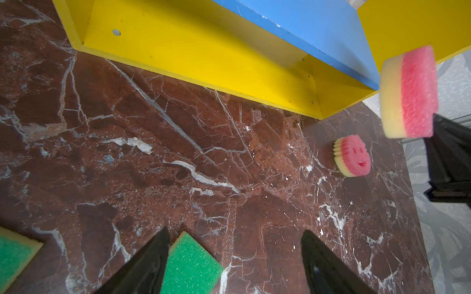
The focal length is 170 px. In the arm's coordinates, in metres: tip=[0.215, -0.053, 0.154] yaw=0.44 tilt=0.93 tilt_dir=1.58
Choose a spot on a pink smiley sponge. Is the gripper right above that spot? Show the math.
Pink smiley sponge: pixel (352, 159)
Going straight down, the gripper lands at: (177, 224)
Error right in the image ≈ 0.394 m
Error up in the image ≈ 0.124 m
Image right, in the arm's axes = (cos(yaw), sin(yaw)) = (cos(0.44), sin(0.44)) = (0.905, 0.426)
Image up, in the arm's axes = (-sin(yaw), cos(yaw)) = (-0.426, 0.905)
Move = error right × image right + error up × image up = 0.394 × (0.905, 0.426) + 0.124 × (-0.426, 0.905) = (0.304, 0.280) m
Target = tip + move = (0.215, -0.053) + (0.304, 0.280) = (0.519, 0.227) m
Distance to move = √(0.304² + 0.280²) = 0.413 m
Lined up (within 0.02 m)? 0.413 ≥ 0.02, so no
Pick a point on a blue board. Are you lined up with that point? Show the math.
Blue board: pixel (319, 26)
Going straight down, the gripper lands at: (177, 224)
Error right in the image ≈ 0.156 m
Error up in the image ≈ 0.268 m
Image right, in the arm's axes = (cos(yaw), sin(yaw)) = (cos(0.44), sin(0.44)) = (0.905, 0.426)
Image up, in the arm's axes = (-sin(yaw), cos(yaw)) = (-0.426, 0.905)
Move = error right × image right + error up × image up = 0.156 × (0.905, 0.426) + 0.268 × (-0.426, 0.905) = (0.027, 0.309) m
Target = tip + move = (0.215, -0.053) + (0.027, 0.309) = (0.242, 0.256) m
Distance to move = √(0.027² + 0.309²) = 0.310 m
Lined up (within 0.02 m)? 0.310 ≥ 0.02, so no
